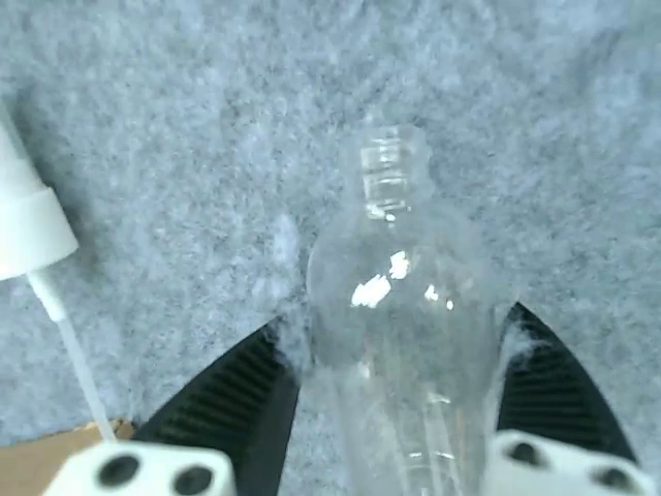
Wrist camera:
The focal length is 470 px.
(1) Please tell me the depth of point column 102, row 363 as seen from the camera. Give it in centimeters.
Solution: 14.6
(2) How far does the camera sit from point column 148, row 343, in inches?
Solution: 5.6
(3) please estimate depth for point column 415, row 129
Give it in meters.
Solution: 0.109
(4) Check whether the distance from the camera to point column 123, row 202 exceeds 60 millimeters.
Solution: Yep.
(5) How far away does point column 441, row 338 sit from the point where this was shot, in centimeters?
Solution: 11.4
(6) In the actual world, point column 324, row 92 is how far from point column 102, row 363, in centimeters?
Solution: 10.8
